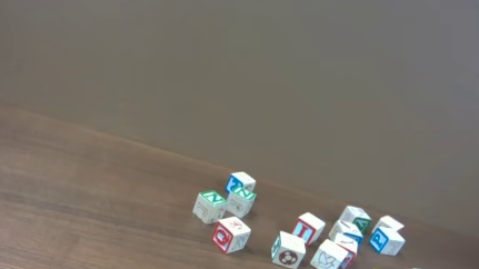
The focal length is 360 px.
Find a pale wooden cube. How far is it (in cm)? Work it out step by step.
Location: (288, 247)
Opposite edges: (273, 243), (302, 258)
Size in the image = √((302 - 273)² + (258 - 243)²) = 33 px
Real size ≈ 3.7 cm
Depth = focal length · real size / size in the image = 360 · 3.7 / 33 = 40.4 cm
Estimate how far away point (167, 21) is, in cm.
53.4
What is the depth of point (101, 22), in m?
0.538
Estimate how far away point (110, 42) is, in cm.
55.1
